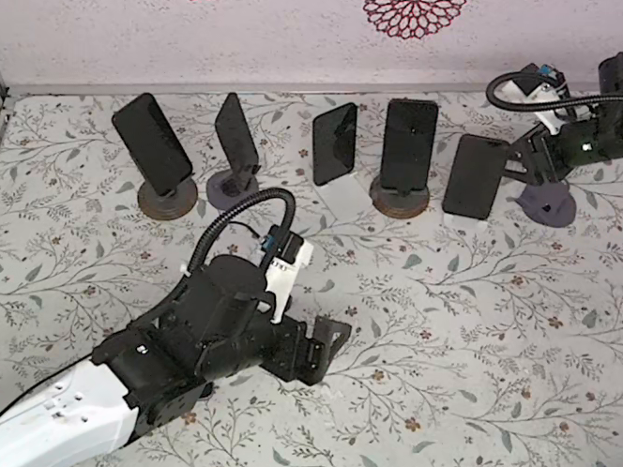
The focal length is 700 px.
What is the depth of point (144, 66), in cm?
123.8
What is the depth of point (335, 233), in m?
1.053
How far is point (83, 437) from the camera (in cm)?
52.7
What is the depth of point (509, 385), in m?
0.902
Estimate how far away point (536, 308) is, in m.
0.974
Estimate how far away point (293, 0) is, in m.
1.148
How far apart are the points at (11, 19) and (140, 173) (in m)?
0.388
